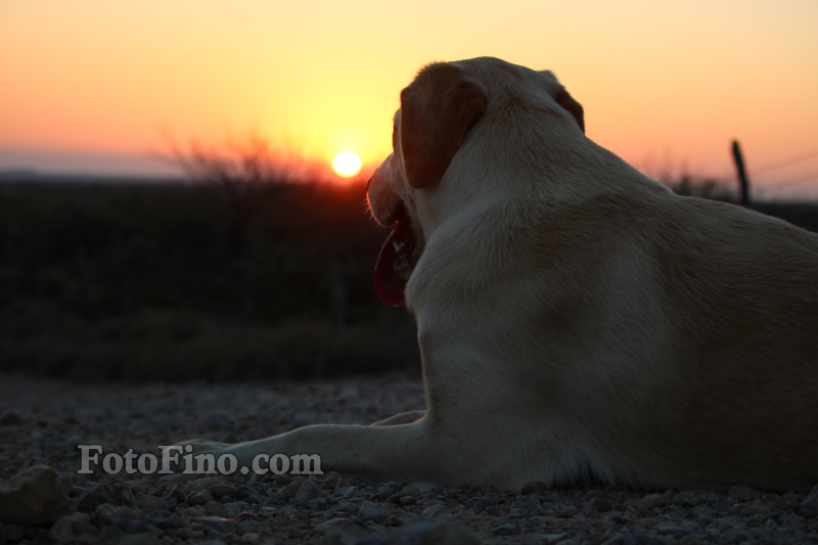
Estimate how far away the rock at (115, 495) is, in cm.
102.1
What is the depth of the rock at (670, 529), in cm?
95.8
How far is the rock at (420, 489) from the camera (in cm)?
107.2
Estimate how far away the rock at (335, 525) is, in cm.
98.3
